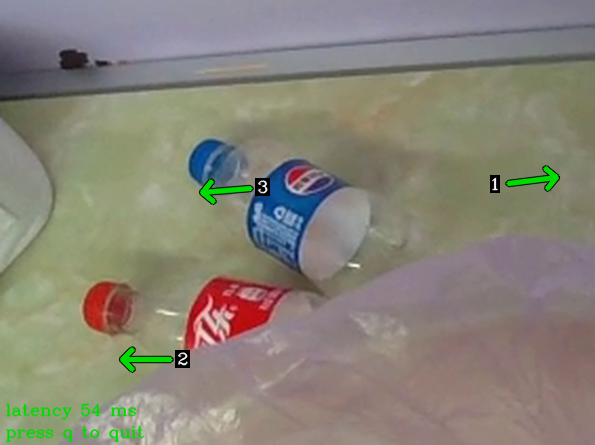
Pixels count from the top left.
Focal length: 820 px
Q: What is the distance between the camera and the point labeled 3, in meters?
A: 0.544
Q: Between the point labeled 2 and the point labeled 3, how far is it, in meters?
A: 0.119
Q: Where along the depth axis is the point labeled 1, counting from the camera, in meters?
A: 0.460
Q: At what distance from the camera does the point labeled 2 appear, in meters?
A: 0.509
